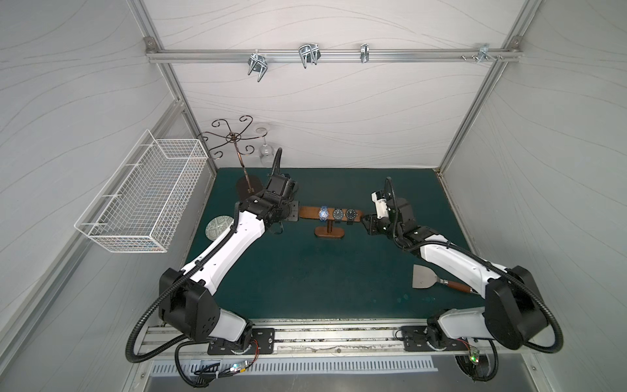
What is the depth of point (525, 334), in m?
0.423
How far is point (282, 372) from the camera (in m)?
0.703
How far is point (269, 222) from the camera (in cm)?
57.4
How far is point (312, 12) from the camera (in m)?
0.750
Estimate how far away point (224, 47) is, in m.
0.814
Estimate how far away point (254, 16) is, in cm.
74.8
